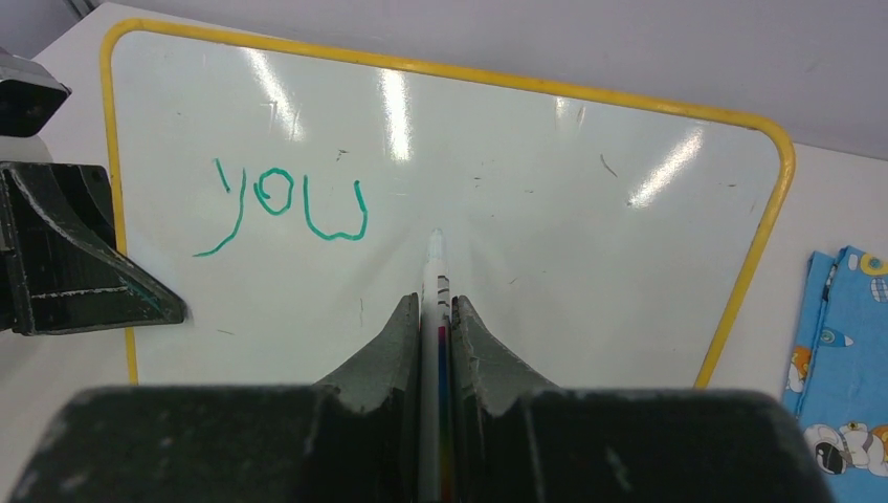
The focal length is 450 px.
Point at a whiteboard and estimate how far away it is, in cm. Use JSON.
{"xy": [301, 152], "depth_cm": 23.5}
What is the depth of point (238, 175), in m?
0.245
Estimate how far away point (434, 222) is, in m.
0.234
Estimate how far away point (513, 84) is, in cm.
21.2
